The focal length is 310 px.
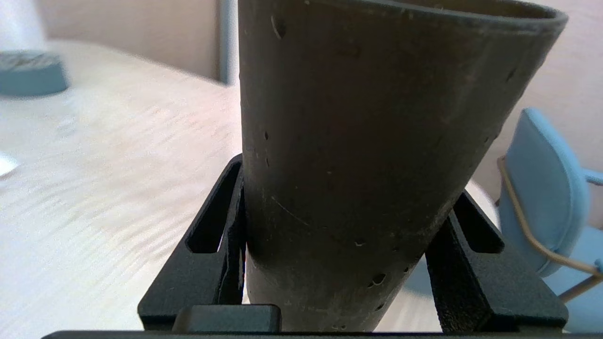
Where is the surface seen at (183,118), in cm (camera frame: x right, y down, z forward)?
(-22.8, -10.5, 58.7)

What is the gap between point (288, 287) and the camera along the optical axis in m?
0.089

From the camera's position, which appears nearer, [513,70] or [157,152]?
[513,70]

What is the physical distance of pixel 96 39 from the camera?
0.954 metres

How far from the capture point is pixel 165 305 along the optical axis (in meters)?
0.063

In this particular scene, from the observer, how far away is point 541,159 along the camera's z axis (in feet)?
2.571

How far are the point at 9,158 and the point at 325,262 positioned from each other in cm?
52.5

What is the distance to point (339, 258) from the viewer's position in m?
0.074

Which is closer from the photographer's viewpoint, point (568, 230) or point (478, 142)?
point (478, 142)

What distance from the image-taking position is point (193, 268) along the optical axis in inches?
2.80

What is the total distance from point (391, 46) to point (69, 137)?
0.573 m

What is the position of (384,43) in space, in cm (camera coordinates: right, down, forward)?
(1.2, -1.8, 4.3)

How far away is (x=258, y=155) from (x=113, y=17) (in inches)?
47.01

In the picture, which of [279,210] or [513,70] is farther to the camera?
[279,210]

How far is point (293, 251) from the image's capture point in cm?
7.8

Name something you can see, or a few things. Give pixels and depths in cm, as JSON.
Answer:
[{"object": "cup", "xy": [372, 155], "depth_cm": 5.5}]

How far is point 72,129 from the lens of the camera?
1.627ft

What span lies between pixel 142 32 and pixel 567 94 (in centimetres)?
151.7
